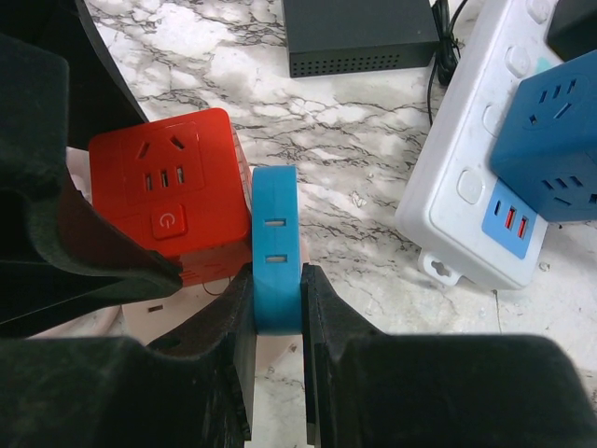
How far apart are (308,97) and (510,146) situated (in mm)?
134

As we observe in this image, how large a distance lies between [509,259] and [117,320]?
0.721 feet

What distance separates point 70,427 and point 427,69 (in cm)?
28.4

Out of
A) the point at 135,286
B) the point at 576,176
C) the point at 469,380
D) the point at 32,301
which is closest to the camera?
the point at 469,380

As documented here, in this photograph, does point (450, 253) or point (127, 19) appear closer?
point (450, 253)

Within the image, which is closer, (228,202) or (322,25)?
(228,202)

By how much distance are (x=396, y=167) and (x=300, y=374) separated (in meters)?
0.141

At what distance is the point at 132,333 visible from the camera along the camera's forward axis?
0.183 m

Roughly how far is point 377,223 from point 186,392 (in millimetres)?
187

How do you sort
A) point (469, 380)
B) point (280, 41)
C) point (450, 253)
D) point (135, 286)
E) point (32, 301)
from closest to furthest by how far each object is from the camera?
point (469, 380) < point (32, 301) < point (135, 286) < point (450, 253) < point (280, 41)

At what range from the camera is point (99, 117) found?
14.2 centimetres

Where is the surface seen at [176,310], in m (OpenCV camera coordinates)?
(-0.064, 0.043, 0.188)

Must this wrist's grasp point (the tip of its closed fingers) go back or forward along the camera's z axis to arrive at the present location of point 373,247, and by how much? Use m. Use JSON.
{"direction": "forward", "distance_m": 0.076}

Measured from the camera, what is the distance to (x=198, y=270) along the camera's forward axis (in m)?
0.158

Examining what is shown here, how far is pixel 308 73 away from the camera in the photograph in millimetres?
253

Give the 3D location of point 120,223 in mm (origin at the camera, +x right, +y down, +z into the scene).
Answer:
(-68, -1, 137)

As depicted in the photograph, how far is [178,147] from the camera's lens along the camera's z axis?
14.9 centimetres

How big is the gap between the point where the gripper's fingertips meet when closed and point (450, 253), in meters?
0.090

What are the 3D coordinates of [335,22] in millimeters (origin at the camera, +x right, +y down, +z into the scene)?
(22, -135, 240)

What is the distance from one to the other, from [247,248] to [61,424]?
115 millimetres

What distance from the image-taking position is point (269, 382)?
0.670ft

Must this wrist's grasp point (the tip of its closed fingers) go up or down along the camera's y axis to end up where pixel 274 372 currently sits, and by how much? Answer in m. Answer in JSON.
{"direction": "down", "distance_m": 0.063}

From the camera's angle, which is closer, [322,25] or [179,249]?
[179,249]

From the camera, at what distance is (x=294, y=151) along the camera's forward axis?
0.793 feet

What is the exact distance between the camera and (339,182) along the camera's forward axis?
9.30 inches

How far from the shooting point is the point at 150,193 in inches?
5.52

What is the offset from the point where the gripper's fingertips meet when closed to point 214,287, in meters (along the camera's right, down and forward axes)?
(-0.040, 0.012, 0.044)
